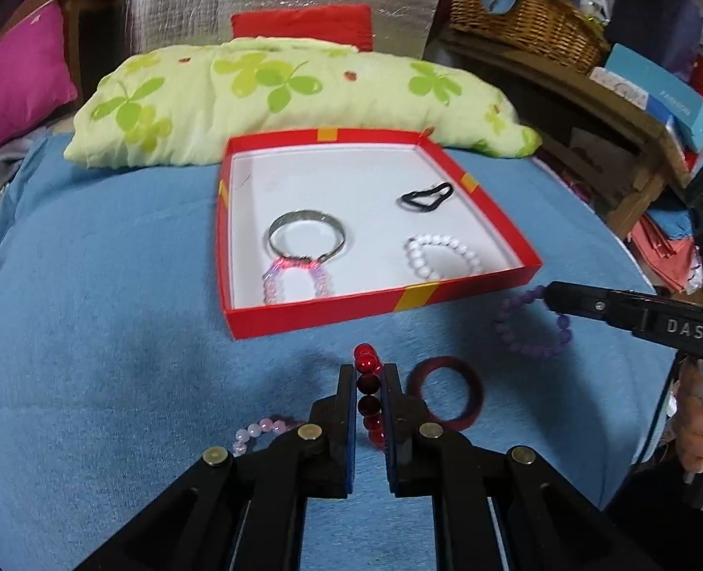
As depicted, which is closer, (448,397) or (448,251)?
(448,397)

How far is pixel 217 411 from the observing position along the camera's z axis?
0.507ft

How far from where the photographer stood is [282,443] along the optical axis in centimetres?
7.4

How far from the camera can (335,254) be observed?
23.9cm

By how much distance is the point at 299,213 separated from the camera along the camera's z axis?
0.259m

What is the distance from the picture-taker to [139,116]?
26.0 cm

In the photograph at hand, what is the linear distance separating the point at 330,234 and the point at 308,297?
0.229 ft

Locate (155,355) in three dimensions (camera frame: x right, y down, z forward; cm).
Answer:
(-13.3, 4.6, 16.9)

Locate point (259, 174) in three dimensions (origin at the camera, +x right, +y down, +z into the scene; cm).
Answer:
(-10.3, -12.4, 31.0)

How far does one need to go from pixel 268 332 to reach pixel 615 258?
501mm

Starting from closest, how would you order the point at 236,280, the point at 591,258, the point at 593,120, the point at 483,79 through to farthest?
the point at 236,280
the point at 591,258
the point at 593,120
the point at 483,79

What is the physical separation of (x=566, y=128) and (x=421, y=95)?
0.697 metres

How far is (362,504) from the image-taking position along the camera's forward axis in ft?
0.436

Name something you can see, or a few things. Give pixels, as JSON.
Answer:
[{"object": "blue bed cover", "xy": [94, 332]}]

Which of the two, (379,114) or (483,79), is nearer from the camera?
(379,114)

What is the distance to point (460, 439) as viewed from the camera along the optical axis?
0.236ft

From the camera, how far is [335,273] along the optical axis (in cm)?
22.9

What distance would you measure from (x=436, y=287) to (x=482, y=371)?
0.069m
